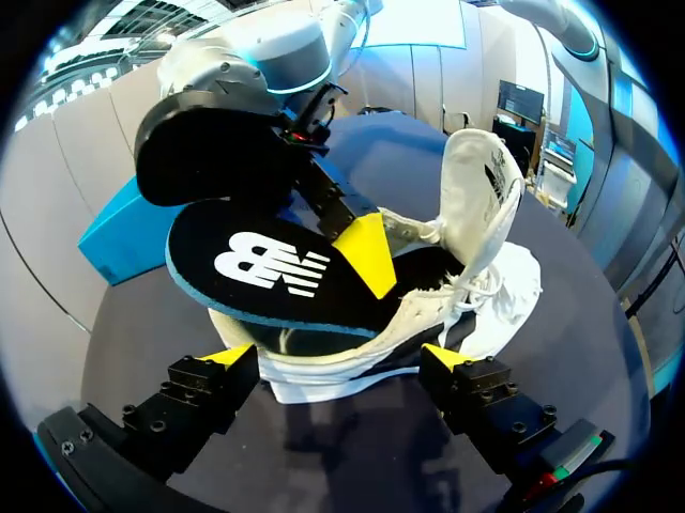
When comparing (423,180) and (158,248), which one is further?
(423,180)

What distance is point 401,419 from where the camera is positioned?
0.488 feet

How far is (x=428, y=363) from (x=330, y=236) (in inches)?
3.09

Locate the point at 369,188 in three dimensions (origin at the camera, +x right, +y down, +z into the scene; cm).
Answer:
(5.1, -12.8, 37.6)

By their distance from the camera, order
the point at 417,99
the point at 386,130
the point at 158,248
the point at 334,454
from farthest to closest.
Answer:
the point at 417,99, the point at 386,130, the point at 158,248, the point at 334,454

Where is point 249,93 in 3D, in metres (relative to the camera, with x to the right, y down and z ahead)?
(-0.061, -0.115, 0.113)

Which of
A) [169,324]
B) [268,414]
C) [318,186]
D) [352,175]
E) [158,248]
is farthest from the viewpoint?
[352,175]

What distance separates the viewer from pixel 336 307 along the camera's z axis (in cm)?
9.7

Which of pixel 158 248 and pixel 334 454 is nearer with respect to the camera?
pixel 334 454

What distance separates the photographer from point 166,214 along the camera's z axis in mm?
265

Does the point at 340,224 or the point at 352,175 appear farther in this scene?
the point at 352,175

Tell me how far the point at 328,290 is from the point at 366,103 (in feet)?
7.16

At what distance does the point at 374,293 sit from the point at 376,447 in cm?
13.6

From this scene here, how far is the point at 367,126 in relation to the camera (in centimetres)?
65.4

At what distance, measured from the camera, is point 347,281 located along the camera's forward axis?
0.11 m

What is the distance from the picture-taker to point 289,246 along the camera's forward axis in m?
0.11

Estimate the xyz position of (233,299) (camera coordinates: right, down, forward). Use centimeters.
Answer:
(-3.7, 1.3, 7.1)

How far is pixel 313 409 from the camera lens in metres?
0.17

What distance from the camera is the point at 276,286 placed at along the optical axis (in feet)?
0.28

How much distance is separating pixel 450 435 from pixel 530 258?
0.18 m

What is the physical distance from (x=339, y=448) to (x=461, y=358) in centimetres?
13.8

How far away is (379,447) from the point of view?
135mm

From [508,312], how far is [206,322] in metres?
0.32
